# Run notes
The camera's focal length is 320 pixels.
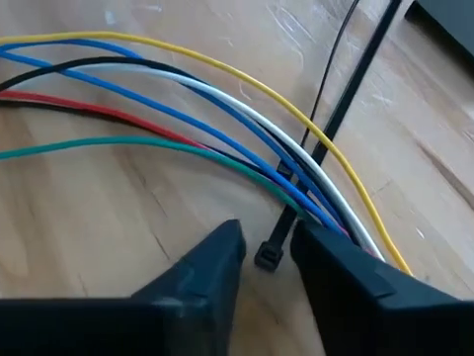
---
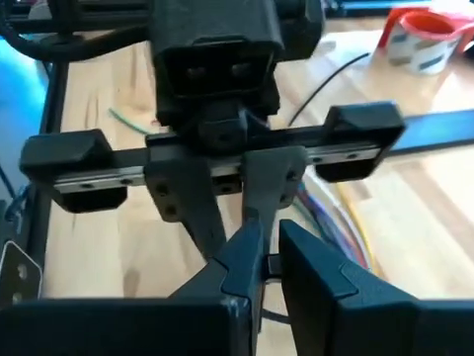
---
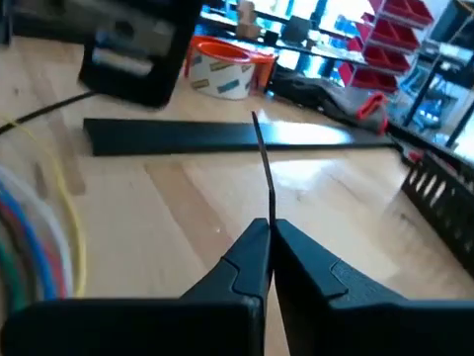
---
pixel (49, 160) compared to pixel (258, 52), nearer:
Pixel (49, 160)
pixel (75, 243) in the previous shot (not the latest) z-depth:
24.5 cm
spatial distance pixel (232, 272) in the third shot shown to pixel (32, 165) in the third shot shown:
20.2 cm
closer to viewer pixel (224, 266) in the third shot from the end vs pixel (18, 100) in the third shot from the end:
Pixel (224, 266) in the third shot from the end
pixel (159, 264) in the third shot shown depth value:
17.1 cm
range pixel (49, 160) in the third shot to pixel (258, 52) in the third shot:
35.9 cm
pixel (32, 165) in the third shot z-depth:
21.4 cm
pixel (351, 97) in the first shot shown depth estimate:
11.8 cm
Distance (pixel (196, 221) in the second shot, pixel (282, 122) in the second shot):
24.5 cm
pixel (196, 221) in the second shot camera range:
14.3 cm
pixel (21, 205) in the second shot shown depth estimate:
25.3 cm
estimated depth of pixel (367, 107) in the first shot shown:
11.8 cm
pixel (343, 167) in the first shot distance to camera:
10.6 cm
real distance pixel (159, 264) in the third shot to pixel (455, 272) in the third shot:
21.2 cm
